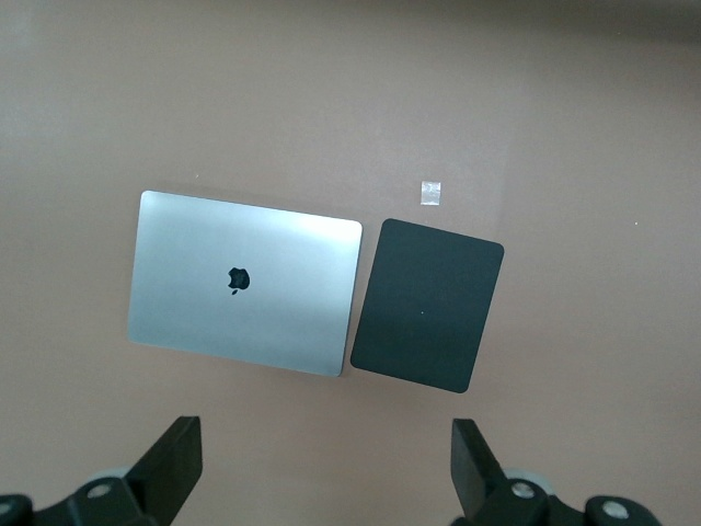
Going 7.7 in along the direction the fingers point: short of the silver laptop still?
Yes.
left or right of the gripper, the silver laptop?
Left.
